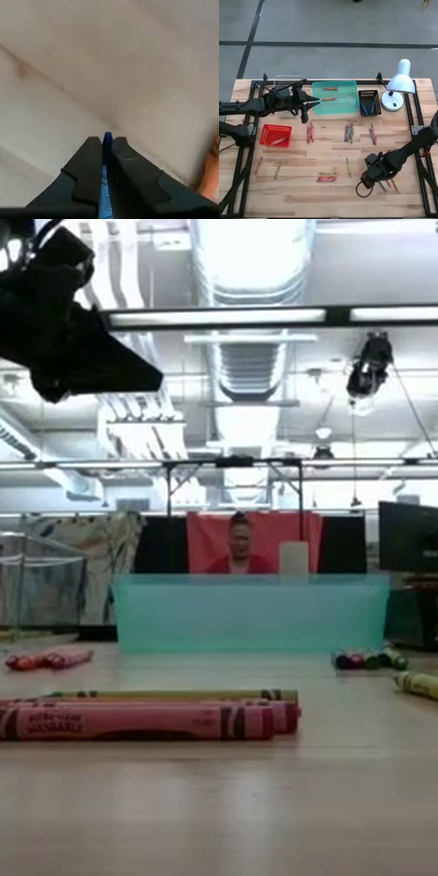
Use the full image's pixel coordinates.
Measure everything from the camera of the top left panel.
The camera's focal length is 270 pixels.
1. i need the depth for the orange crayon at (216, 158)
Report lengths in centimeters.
12.6 centimeters
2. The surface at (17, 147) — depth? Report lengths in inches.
5.1 inches
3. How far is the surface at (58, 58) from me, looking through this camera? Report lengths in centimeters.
11.1 centimeters
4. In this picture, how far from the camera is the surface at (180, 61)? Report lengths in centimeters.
11.1 centimeters
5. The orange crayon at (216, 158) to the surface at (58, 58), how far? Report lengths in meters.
0.082 meters
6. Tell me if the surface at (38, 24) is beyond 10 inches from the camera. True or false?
false
